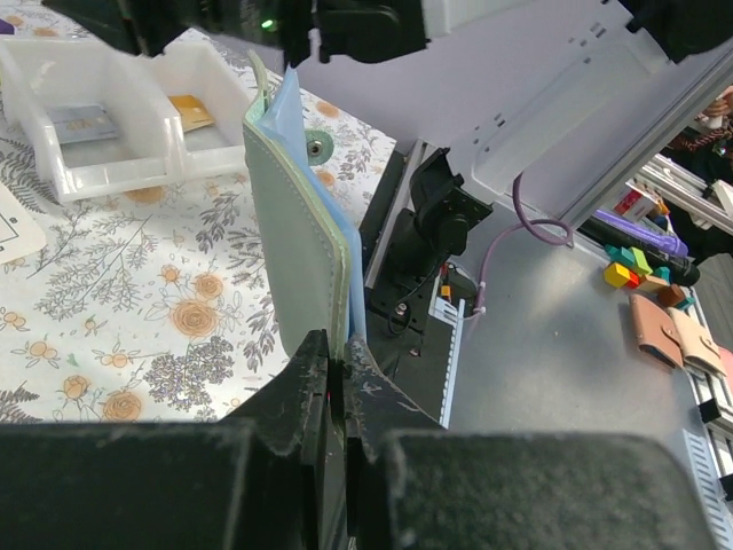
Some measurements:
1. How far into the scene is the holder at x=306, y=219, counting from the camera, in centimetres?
12.8cm
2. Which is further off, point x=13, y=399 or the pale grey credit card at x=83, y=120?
the pale grey credit card at x=83, y=120
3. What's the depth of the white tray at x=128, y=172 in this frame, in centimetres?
47.3cm
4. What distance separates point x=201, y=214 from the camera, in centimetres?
53.5cm
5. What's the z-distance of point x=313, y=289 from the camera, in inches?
5.4in
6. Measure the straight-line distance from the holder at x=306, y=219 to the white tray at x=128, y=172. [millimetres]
418mm
